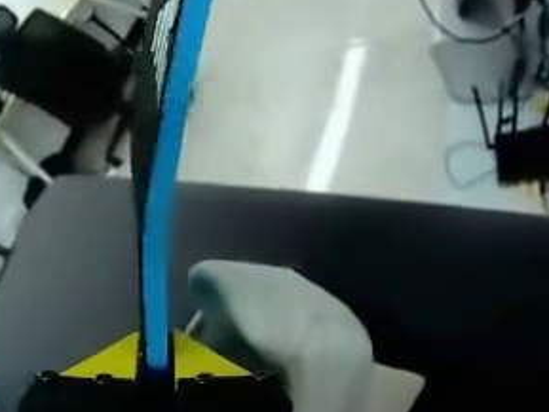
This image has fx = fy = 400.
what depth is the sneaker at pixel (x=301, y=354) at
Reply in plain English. That's 5 in.
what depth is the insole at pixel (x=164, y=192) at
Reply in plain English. That's 3 in.
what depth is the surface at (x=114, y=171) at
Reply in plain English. That's 86 in.
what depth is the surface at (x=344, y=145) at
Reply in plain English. That's 52 in.
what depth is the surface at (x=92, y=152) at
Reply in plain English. That's 97 in.
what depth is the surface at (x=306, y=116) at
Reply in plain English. That's 58 in.
